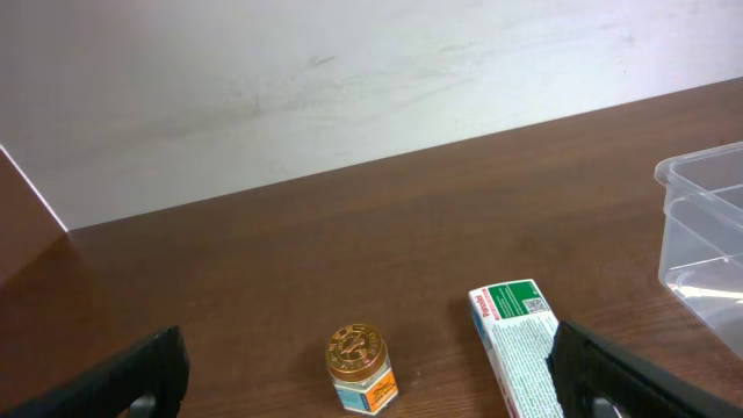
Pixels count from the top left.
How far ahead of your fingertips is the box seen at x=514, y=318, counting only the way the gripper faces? 133 mm.
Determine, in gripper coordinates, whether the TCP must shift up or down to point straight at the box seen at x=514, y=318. Down.
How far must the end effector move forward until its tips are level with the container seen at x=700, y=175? 172 mm.
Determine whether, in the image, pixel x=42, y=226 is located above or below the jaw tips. Above.
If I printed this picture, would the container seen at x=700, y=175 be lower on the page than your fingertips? No.
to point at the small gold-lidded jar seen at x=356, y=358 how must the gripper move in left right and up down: Left: 9 mm; down: 114 mm.
